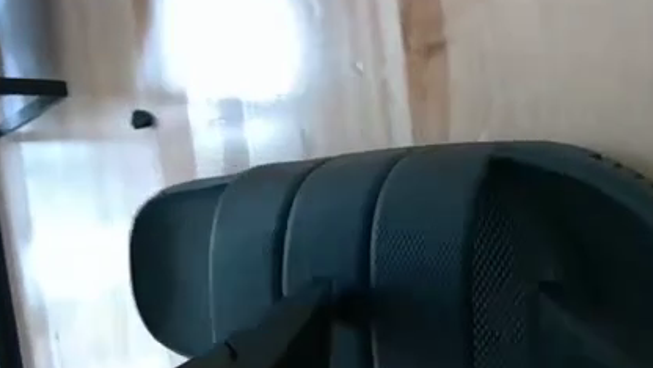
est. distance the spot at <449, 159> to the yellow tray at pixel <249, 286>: not found
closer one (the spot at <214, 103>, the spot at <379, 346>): the spot at <379, 346>
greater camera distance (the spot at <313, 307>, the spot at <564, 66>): the spot at <564, 66>
